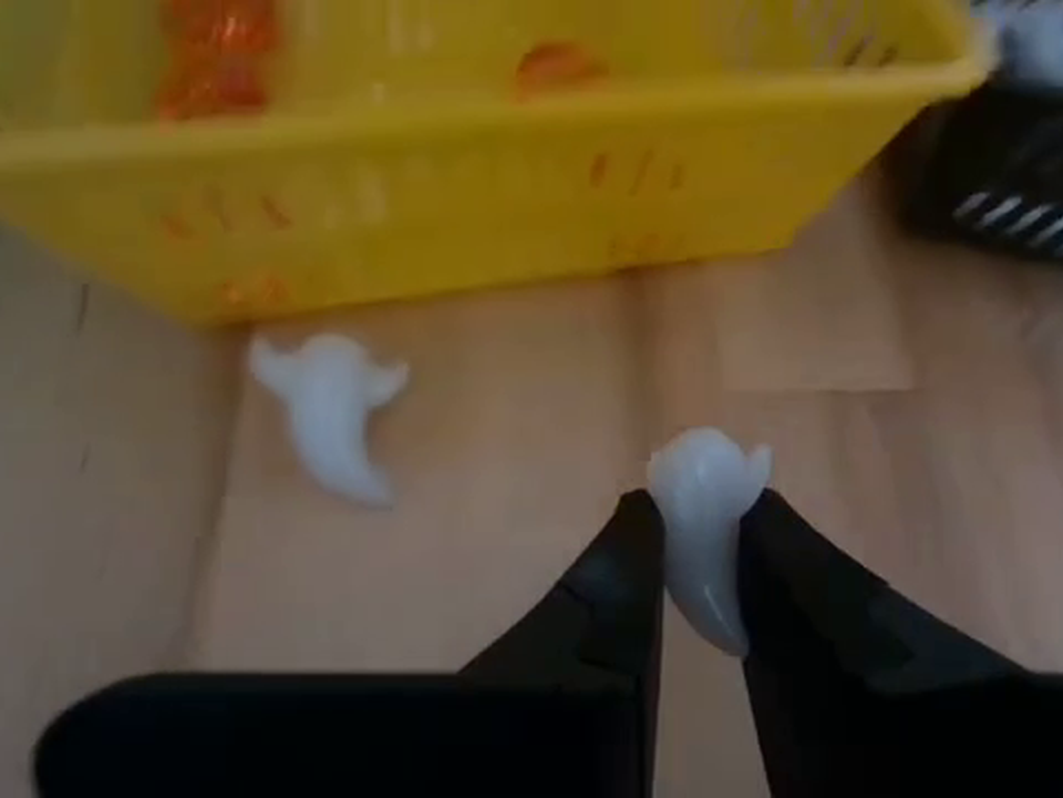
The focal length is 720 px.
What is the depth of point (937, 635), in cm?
6.4
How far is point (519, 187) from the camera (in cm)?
11.3
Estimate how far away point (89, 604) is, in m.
0.115
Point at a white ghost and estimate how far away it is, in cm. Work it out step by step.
Pixel: (703, 533)
Edge pixels: (688, 623), (715, 428)
Apparent span = sqrt((715 - 688)**2 + (623 - 428)**2) = 197 px
True span ~ 2.9 cm
Depth = focal length * true span / apparent span = 720 * 2.9 / 197 = 10.6 cm
